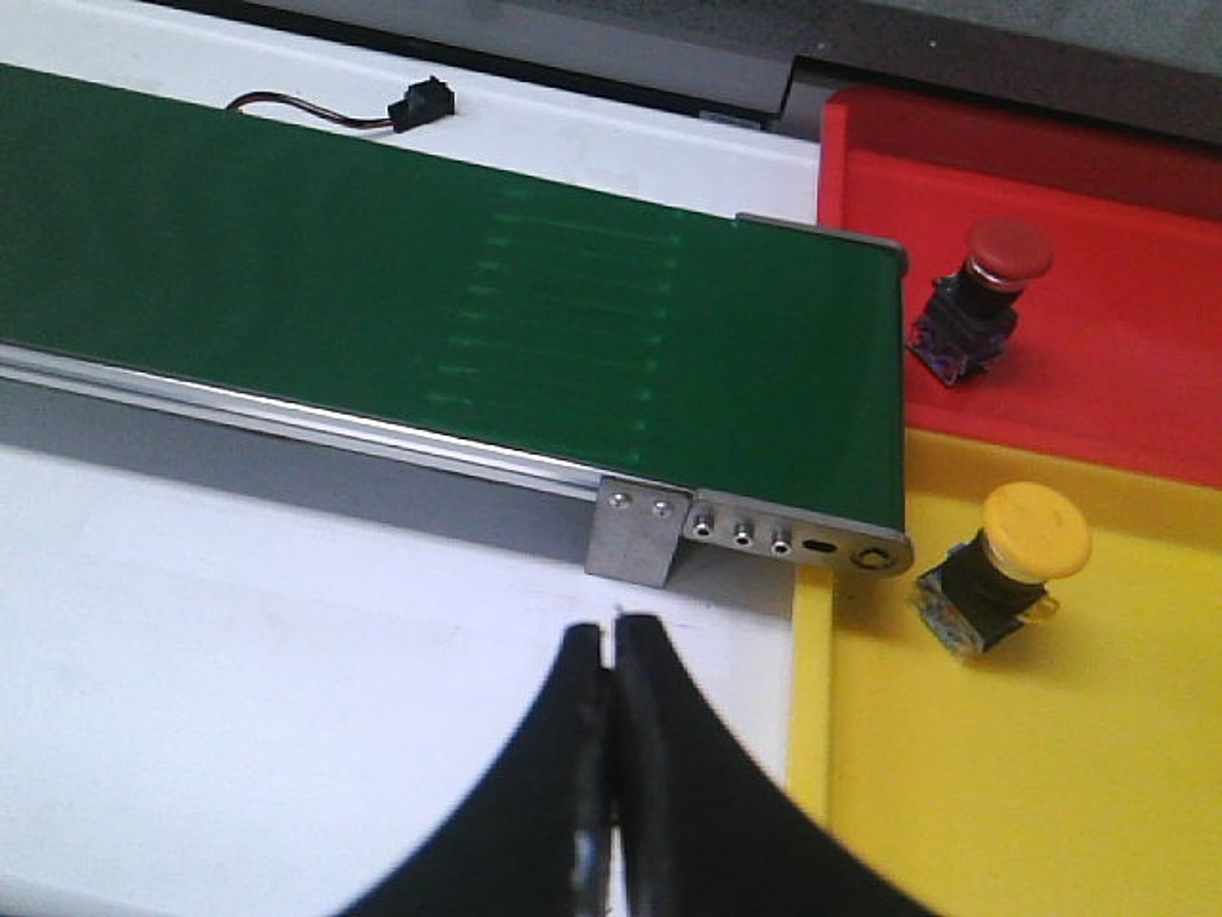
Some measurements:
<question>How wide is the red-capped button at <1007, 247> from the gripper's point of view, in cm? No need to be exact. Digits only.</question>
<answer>3</answer>
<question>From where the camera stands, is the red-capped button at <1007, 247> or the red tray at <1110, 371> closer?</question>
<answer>red-capped button</answer>
